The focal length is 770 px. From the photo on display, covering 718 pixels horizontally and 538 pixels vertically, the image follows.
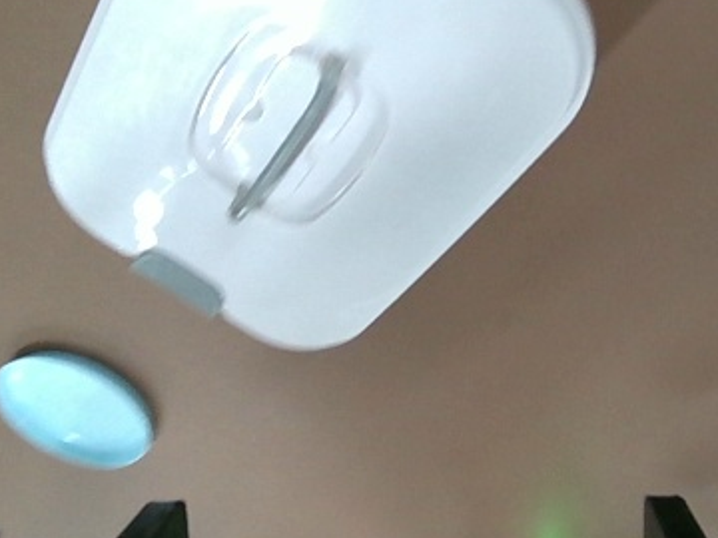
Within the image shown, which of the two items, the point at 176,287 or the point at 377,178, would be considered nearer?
the point at 377,178

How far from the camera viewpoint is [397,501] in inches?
36.22

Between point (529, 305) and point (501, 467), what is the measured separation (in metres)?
0.237

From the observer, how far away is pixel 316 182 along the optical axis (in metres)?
0.467

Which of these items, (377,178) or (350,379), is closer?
(377,178)

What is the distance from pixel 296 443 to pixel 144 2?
584 millimetres

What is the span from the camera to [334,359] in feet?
2.594

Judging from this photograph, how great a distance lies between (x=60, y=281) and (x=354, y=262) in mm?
440

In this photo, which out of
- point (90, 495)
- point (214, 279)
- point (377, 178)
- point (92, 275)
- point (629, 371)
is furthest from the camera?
point (90, 495)

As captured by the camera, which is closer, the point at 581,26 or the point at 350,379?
the point at 581,26

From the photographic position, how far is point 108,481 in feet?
3.449

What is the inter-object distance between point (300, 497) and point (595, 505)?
1.159 ft

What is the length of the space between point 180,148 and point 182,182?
0.96 inches

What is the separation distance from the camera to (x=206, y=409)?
0.898 metres

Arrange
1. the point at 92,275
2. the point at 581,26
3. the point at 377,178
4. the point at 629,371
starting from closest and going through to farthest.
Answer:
the point at 581,26 < the point at 377,178 < the point at 629,371 < the point at 92,275

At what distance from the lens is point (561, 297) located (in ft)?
2.182

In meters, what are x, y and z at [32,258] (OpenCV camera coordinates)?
(-0.318, -0.012, 0.811)

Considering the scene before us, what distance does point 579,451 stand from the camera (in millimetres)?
784

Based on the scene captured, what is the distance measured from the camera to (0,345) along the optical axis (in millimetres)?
920

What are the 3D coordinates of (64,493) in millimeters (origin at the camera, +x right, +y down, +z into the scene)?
(-385, 297, 1099)

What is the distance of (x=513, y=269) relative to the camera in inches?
26.00

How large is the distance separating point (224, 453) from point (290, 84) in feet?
2.020

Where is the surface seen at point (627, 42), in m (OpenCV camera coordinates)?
(0.186, -0.158, 0.511)
